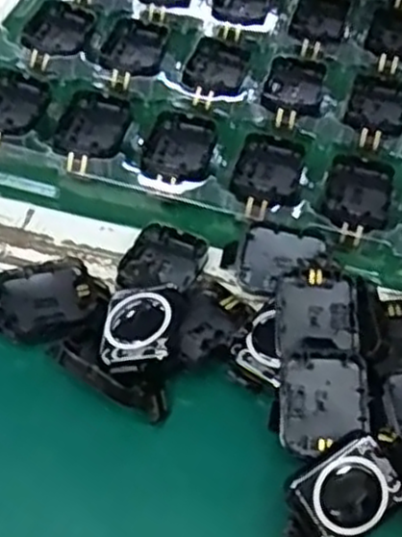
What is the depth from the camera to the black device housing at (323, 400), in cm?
29.7
